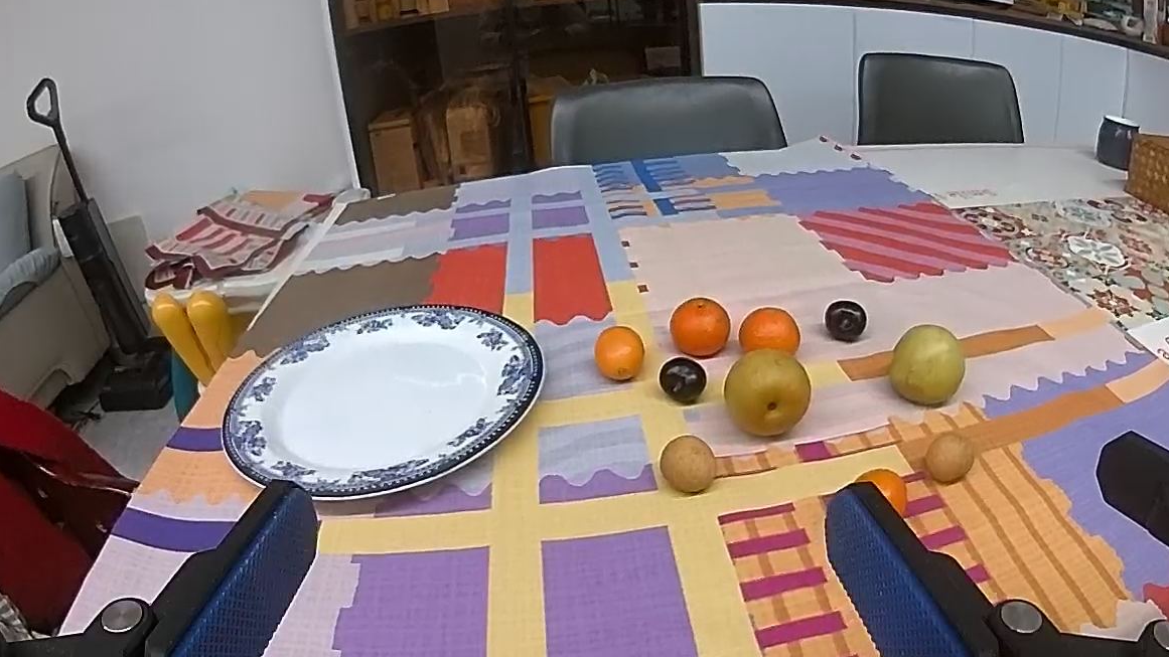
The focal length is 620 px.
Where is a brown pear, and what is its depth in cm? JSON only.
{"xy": [767, 392], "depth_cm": 31.0}
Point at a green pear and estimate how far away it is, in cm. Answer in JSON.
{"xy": [926, 364], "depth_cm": 31.9}
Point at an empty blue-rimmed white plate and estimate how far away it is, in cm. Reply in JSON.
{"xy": [388, 397], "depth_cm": 39.3}
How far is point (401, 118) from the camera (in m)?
1.47
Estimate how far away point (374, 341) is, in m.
0.46
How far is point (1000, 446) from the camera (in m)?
0.29
